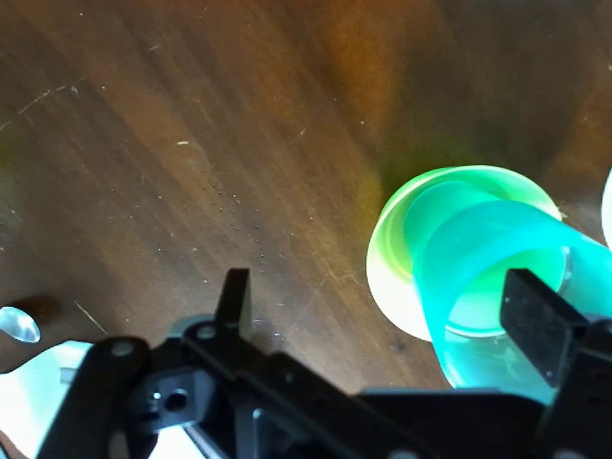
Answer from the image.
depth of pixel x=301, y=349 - 0.37 meters
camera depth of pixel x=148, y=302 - 0.35 meters
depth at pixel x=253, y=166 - 0.32 meters
